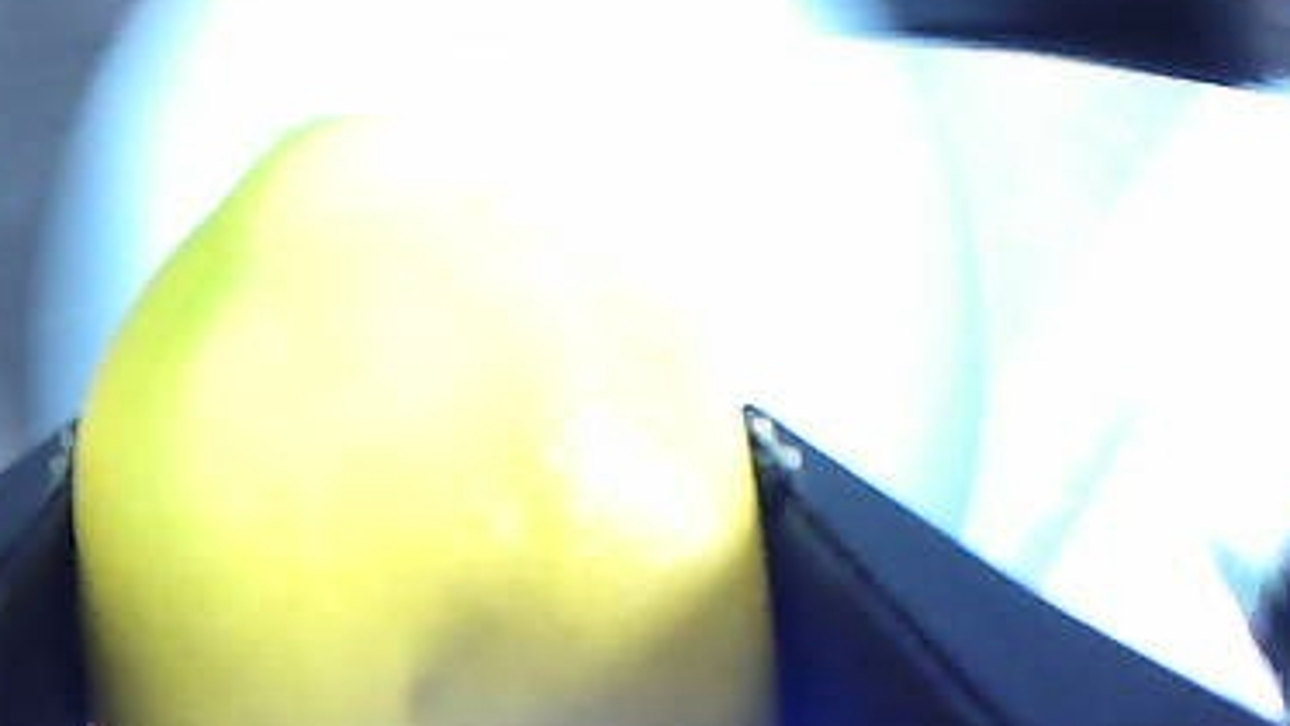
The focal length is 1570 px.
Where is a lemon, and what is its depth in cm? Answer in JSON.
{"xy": [427, 575], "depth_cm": 9.8}
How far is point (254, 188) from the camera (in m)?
0.118
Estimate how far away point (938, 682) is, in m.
0.092
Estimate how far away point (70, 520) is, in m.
0.118
